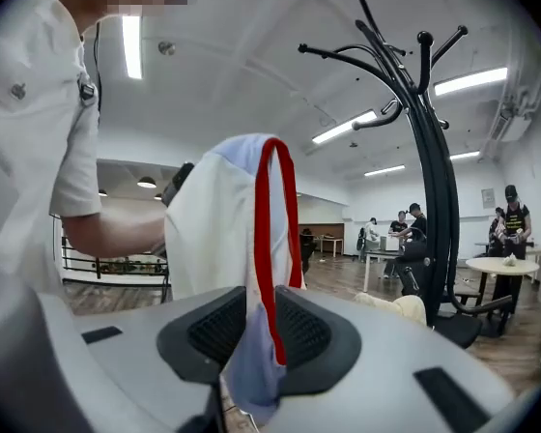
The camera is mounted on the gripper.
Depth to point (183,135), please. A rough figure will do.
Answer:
2.4 m, roughly.
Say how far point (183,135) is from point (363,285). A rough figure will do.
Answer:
Close to 4.7 m.
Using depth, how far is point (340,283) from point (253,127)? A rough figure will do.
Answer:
It comes to 4.1 m.
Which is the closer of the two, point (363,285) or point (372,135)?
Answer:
Point (363,285), it seems.
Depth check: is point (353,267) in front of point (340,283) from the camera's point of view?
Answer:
no
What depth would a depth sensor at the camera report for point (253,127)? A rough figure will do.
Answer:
Around 3.3 m.
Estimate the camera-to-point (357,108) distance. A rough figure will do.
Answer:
It's roughly 2.4 m from the lens.
